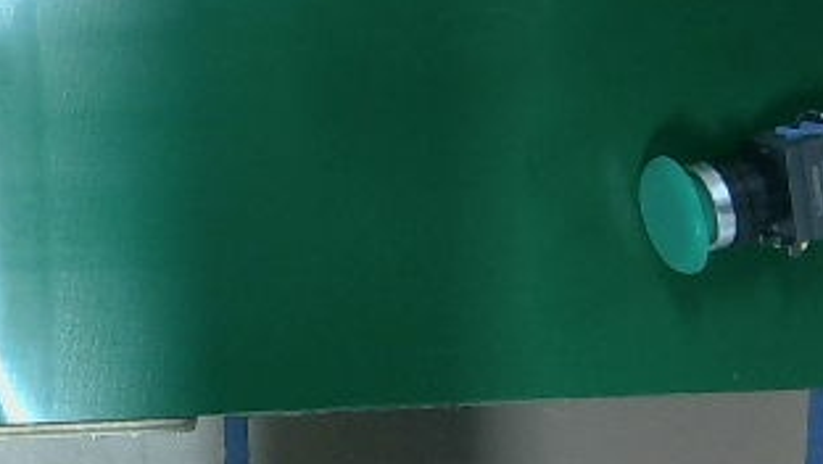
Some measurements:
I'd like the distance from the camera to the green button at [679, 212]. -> 0.392 m.
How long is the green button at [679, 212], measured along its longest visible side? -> 0.040 m.
